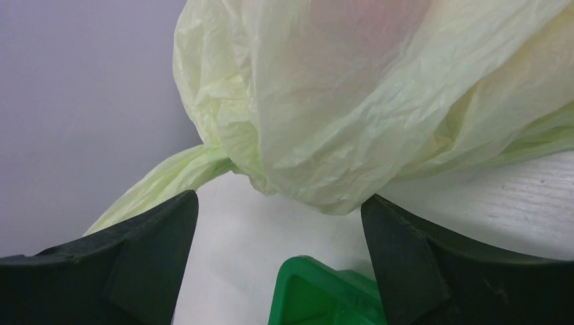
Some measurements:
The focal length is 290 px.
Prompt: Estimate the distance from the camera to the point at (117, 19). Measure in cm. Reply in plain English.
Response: The depth at the point at (117, 19) is 38.1 cm.

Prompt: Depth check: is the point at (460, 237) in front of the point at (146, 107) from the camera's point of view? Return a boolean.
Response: true

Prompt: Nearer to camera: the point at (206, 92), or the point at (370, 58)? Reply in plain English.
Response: Out of the point at (206, 92) and the point at (370, 58), closest to the camera is the point at (370, 58).

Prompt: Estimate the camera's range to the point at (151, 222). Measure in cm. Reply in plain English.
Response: The point at (151, 222) has a depth from the camera of 9.9 cm.

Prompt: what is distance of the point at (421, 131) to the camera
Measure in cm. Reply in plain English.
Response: Measured from the camera, the point at (421, 131) is 11.0 cm away.

